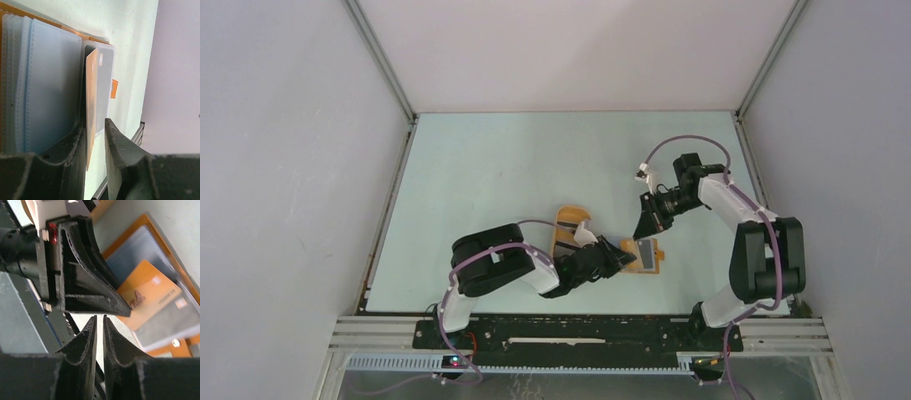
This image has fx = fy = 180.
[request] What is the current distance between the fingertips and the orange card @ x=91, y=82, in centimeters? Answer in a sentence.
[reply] The gap from the gripper tips to the orange card @ x=91, y=82 is around 3.2 centimeters.
